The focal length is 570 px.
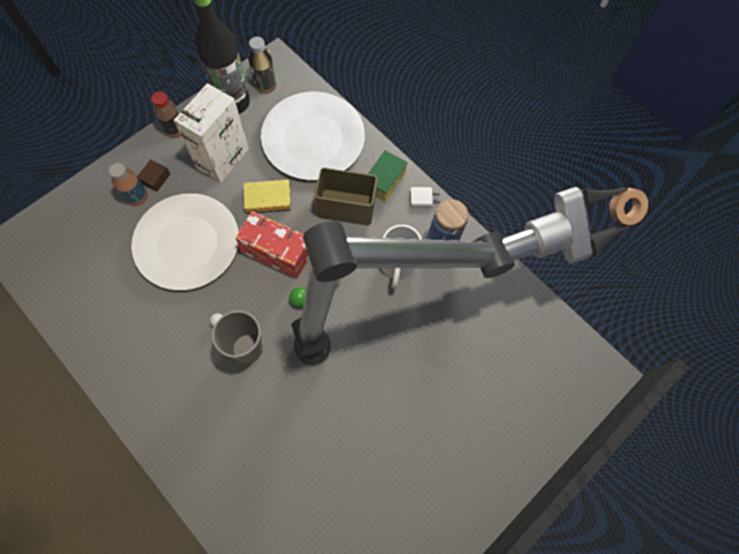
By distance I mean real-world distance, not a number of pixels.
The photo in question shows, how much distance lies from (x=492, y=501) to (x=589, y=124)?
1.879m

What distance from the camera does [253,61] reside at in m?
1.206

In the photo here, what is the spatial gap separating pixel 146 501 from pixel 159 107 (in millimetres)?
744

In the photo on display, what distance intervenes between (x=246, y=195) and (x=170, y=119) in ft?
0.743

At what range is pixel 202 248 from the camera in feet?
3.792

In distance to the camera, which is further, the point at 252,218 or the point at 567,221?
the point at 252,218

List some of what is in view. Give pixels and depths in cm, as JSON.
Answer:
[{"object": "cup", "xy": [238, 336], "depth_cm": 108.6}, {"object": "charger", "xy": [422, 197], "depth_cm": 119.7}, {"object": "box", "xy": [273, 244], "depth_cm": 108.9}, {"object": "bottle", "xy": [261, 66], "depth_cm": 121.2}]

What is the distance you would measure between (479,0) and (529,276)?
1943mm

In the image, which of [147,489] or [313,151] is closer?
[147,489]

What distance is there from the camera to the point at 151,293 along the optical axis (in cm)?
112.4

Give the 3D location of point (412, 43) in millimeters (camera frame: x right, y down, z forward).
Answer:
(191, -1030, 2527)

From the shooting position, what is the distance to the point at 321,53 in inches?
98.09

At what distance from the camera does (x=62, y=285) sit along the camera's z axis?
112.4 centimetres

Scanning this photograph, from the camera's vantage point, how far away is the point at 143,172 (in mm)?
1186

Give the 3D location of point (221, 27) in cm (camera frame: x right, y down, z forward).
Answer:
(-27.8, -46.9, 107.5)

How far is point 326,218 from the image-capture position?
1189 mm

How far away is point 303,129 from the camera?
1.261 metres
